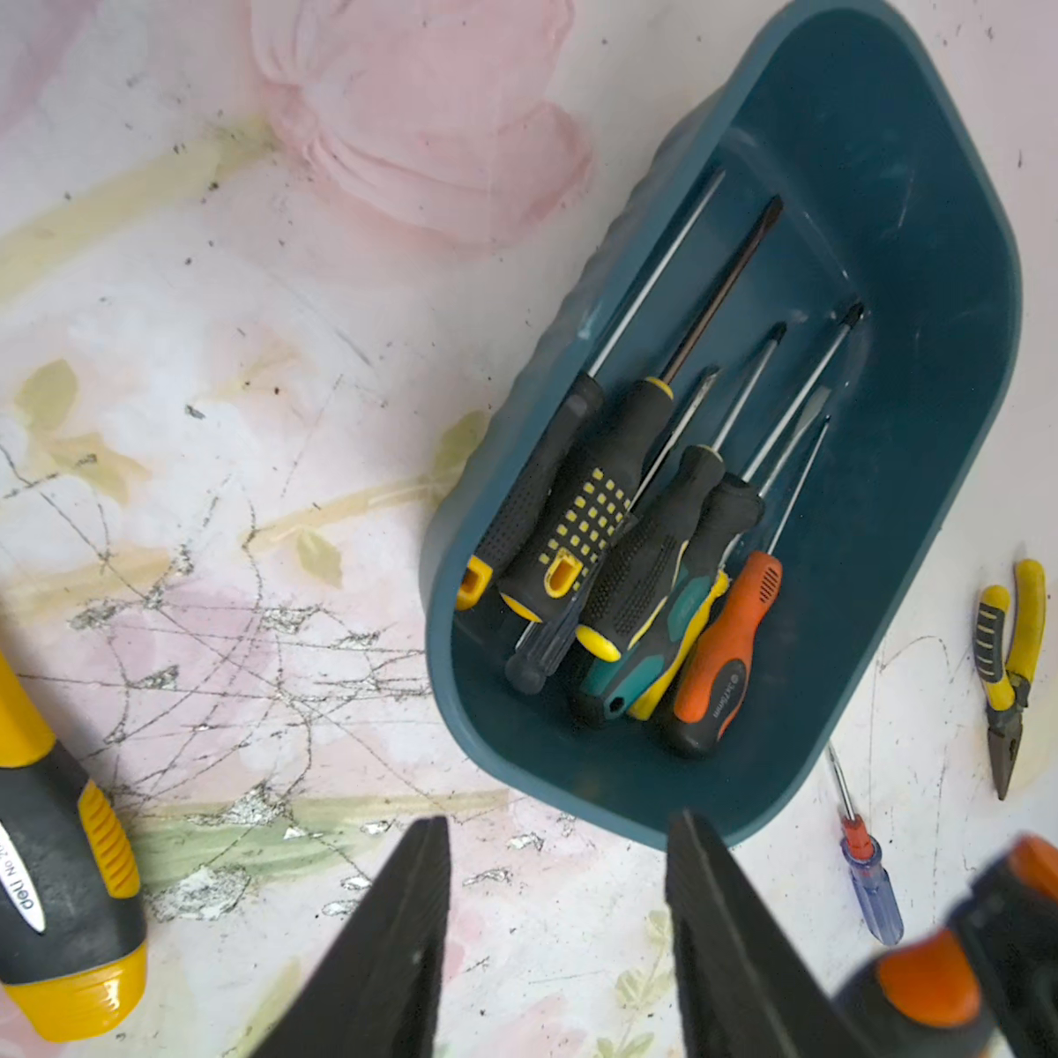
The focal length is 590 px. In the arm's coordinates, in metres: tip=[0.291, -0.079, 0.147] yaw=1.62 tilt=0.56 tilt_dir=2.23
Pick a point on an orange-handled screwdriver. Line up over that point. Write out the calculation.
Orange-handled screwdriver: at (719, 663)
Where the gripper would land: (445, 692)
Error right in the picture ≈ 0.120 m
Error up in the picture ≈ -0.027 m (measured in the arm's xy plane; from this camera angle, the point appears above the landing spot)
Picture right, in the arm's axes = (cos(yaw), sin(yaw)) = (cos(1.62), sin(1.62)) = (-0.049, 0.999)
Picture up, in the arm's axes = (-sin(yaw), cos(yaw)) = (-0.999, -0.049)
Move = error right × picture right + error up × picture up = 0.120 × (-0.049, 0.999) + (-0.027) × (-0.999, -0.049) = (0.021, 0.121) m
Goal = tip + move = (0.291, -0.079) + (0.021, 0.121) = (0.312, 0.042) m
Length of the move = √(0.021² + 0.121²) = 0.123 m
Already lined up (within 0.02 m)? 0.123 ≥ 0.02, so no
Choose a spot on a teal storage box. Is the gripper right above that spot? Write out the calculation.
Teal storage box: at (830, 126)
Where the gripper would land: (445, 692)
Error right in the picture ≈ 0.156 m
Error up in the picture ≈ 0.162 m
Picture right, in the arm's axes = (cos(yaw), sin(yaw)) = (cos(1.62), sin(1.62)) = (-0.049, 0.999)
Picture up, in the arm's axes = (-sin(yaw), cos(yaw)) = (-0.999, -0.049)
Move = error right × picture right + error up × picture up = 0.156 × (-0.049, 0.999) + 0.162 × (-0.999, -0.049) = (-0.169, 0.148) m
Goal = tip + move = (0.291, -0.079) + (-0.169, 0.148) = (0.122, 0.069) m
Length of the move = √((-0.169)² + 0.148²) = 0.225 m
Lined up (within 0.02 m)? 0.225 ≥ 0.02, so no
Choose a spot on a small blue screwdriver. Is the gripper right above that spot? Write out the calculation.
Small blue screwdriver: at (860, 850)
Where the gripper would land: (445, 692)
Error right in the picture ≈ 0.251 m
Error up in the picture ≈ -0.165 m
Picture right, in the arm's axes = (cos(yaw), sin(yaw)) = (cos(1.62), sin(1.62)) = (-0.049, 0.999)
Picture up, in the arm's axes = (-sin(yaw), cos(yaw)) = (-0.999, -0.049)
Move = error right × picture right + error up × picture up = 0.251 × (-0.049, 0.999) + (-0.165) × (-0.999, -0.049) = (0.153, 0.259) m
Goal = tip + move = (0.291, -0.079) + (0.153, 0.259) = (0.444, 0.180) m
Length of the move = √(0.153² + 0.259²) = 0.301 m
Lined up (within 0.02 m)? 0.301 ≥ 0.02, so no
